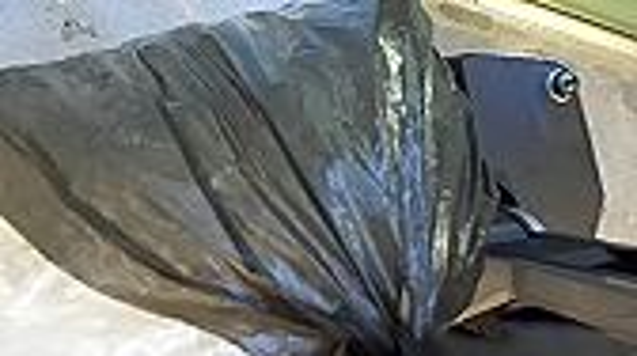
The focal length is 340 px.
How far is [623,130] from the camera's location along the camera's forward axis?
1058mm

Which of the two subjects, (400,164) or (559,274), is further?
(559,274)

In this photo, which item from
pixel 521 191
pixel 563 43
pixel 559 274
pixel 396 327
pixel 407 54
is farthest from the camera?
pixel 563 43

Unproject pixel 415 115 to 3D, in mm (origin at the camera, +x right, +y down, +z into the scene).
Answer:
(39, -25, 140)

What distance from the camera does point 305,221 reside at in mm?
132

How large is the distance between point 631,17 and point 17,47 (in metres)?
1.472

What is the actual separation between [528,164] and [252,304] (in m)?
0.542

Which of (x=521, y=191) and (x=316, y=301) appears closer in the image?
(x=316, y=301)

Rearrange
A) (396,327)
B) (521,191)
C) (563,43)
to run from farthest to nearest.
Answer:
(563,43) > (521,191) > (396,327)

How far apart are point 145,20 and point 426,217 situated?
72.8 cm

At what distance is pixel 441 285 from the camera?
0.127 metres

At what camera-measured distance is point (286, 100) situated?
15.1 centimetres

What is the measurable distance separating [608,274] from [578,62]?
3.362ft

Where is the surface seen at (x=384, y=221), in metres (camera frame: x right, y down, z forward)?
(0.024, 0.016, 0.126)

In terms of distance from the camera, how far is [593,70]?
102.2 cm

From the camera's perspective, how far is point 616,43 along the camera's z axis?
1.025 metres

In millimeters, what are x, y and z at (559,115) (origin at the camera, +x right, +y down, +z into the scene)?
(394, -103, 563)

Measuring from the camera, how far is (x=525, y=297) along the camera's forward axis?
0.285m

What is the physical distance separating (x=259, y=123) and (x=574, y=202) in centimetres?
60.8

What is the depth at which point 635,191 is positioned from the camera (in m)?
1.060

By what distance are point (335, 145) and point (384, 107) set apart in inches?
1.00

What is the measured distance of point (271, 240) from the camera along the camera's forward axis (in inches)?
5.28
